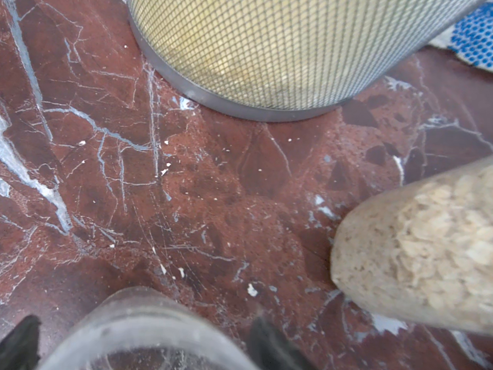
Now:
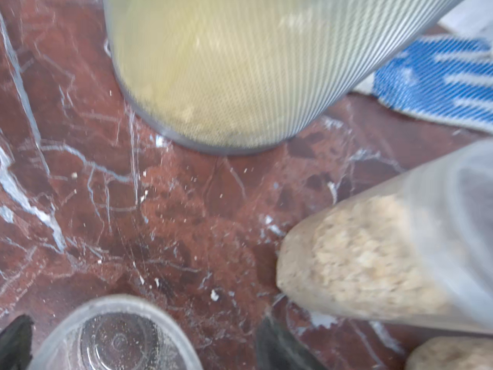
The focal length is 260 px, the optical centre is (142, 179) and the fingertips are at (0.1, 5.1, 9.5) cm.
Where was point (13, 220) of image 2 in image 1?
[9, 194]
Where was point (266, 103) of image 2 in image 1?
[326, 50]
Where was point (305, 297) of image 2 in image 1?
[375, 298]
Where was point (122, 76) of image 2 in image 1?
[141, 23]
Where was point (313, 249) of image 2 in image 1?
[396, 237]
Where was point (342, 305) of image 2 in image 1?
[440, 313]
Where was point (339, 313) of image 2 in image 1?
[427, 320]
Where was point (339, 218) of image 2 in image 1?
[435, 196]
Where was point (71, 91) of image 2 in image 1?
[79, 44]
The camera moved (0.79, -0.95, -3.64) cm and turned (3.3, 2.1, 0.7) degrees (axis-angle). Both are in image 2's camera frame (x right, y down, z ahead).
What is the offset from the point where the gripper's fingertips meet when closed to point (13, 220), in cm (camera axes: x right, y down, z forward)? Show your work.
Match in image 1: (9, 194)
Lens distortion: small
With the camera's turn undone = (9, 194) rotated by (-3.3, -2.1, -0.7) degrees = (-4, 211)
Shift in x = -4 - 13 = -17 px
Pixels from centre = -4 - 142 = -146 px
Depth = (focal length * move right - pixels from centre * move ahead) / shift = (260 * 0.79 - (-146) * (-3.64)) / (-17) = (205.4 - 531.44) / (-17) = -326.04 / (-17) = 19.2 cm
Right of the camera: about -9.5 cm
Down from the camera: about 2.8 cm
Offset = (right, down, depth) - fingertips = (-9.5, 2.8, 19.2) - (0.1, 5.1, 9.5) = (-9.6, -2.3, 9.7) cm
Would closing now pinch that exact spot? no
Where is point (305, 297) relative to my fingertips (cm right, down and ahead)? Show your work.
Match in image 1: (375, 298)
Lens distortion: small
With the camera's turn undone = (375, 298) rotated by (-3.3, -2.1, -0.7) degrees = (366, 310)
Shift in x = 366 - 305 = 61 px
Pixels from centre = 366 - 142 = 224 px
Depth = (focal length * move right - pixels from centre * move ahead) / shift = (260 * 0.79 - 224 * (-3.64)) / 61 = (205.4 - (-815.36)) / 61 = 1020.76 / 61 = 16.7 cm
Right of the camera: about 10.5 cm
Down from the camera: about 7.1 cm
Offset = (right, down, depth) - fingertips = (10.5, 7.1, 16.7) - (0.1, 5.1, 9.5) = (10.4, 2.0, 7.2) cm
Would closing now pinch that exact spot? no
